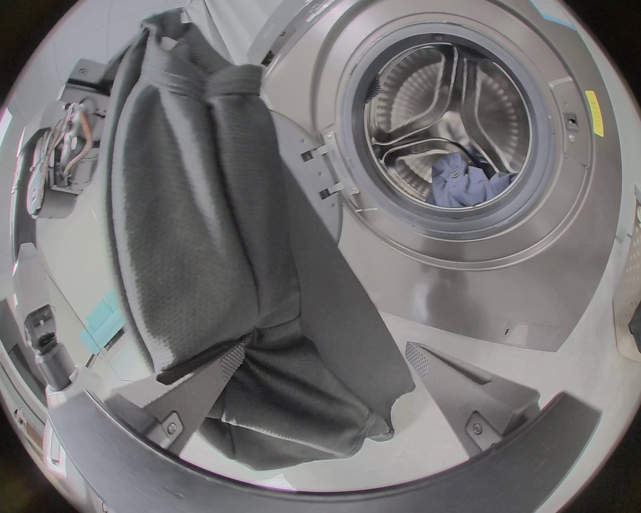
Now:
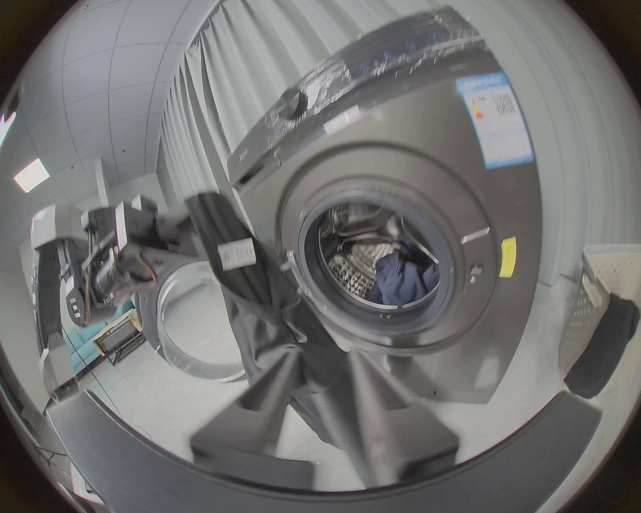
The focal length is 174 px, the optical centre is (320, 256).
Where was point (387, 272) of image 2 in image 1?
[447, 176]
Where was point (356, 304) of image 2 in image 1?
[416, 205]
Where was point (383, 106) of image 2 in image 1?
out of view
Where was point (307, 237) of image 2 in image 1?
[353, 107]
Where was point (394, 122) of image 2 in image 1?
out of view
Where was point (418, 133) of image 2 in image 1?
out of view
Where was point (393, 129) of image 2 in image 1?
out of view
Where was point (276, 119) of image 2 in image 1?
out of view
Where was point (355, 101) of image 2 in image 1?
out of view
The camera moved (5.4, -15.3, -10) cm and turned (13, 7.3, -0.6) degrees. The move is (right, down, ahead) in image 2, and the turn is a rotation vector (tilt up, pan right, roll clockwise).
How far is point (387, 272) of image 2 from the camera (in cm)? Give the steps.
In image 1: (447, 176)
Lens distortion: too large to triangulate
Estimated depth ≈ 49.9 cm
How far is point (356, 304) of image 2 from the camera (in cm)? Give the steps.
In image 1: (416, 205)
Lens distortion: too large to triangulate
Estimated depth ≈ 45.3 cm
